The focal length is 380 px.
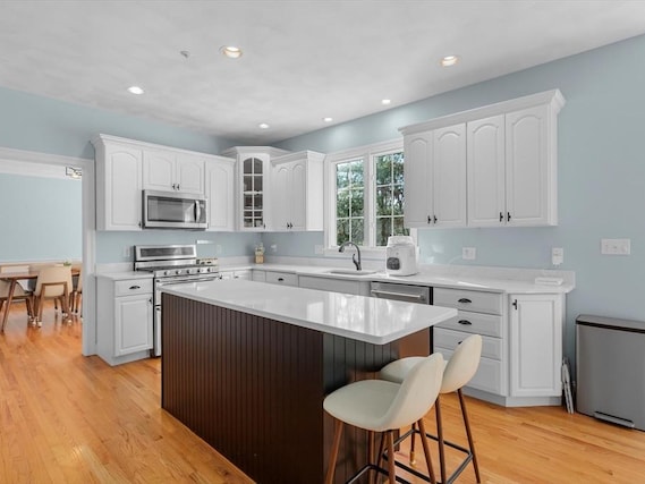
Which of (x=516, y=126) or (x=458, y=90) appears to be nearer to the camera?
(x=516, y=126)

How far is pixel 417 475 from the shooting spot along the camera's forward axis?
1.74 meters

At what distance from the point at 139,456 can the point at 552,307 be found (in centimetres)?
290

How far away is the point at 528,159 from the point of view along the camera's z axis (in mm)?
2981

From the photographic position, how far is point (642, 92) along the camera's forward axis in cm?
274

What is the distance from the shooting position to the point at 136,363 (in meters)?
3.87

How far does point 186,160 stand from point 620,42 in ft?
13.7

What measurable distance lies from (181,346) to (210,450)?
0.70m

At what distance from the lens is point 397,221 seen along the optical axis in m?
4.18

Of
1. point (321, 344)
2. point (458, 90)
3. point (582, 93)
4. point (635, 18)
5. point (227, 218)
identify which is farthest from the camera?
point (227, 218)

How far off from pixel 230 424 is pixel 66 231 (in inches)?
306

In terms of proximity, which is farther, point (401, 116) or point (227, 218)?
point (227, 218)

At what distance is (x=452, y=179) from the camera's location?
3.37m

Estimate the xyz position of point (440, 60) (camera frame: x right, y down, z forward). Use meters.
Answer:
(0.93, -1.43, 3.04)

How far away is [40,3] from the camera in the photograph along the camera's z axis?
227cm

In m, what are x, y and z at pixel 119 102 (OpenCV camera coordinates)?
(-2.08, -1.43, 3.90)

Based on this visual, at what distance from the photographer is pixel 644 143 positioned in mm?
2726

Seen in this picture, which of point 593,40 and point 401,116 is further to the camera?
point 401,116

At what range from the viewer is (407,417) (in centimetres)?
138

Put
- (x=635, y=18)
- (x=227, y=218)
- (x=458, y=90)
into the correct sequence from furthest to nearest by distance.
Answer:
1. (x=227, y=218)
2. (x=458, y=90)
3. (x=635, y=18)

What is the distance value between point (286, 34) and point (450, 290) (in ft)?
7.48

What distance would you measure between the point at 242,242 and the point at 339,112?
2.31 metres

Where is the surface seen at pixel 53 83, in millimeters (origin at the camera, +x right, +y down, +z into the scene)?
(-2421, -1430, 3421)
